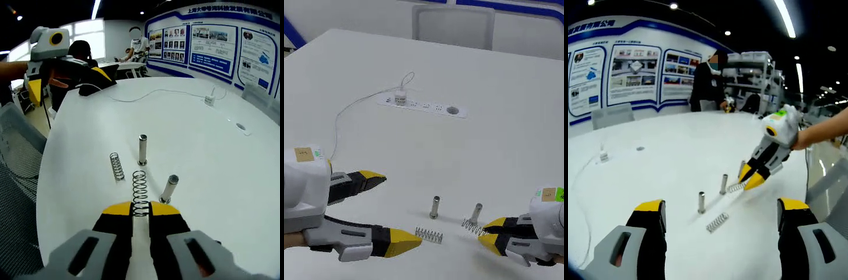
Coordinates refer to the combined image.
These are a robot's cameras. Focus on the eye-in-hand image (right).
Between point (655, 66) and the person at (707, 81), the one that comes first in depth is the person at (707, 81).
Looking at point (699, 42) and point (772, 140), the one further back is point (699, 42).
Measured from the camera, the farther of point (717, 167) and point (749, 169) is point (717, 167).
Looking through the camera, point (653, 104) is about 7ft away.
Point (699, 42) and the person at (707, 81) are 6ft apart.
The picture puts point (638, 54) at a depth of 5ft.
distance from point (772, 140) to point (655, 66) is roughly 8ft
Measured point to point, point (749, 169) and point (653, 104) are 7ft apart.
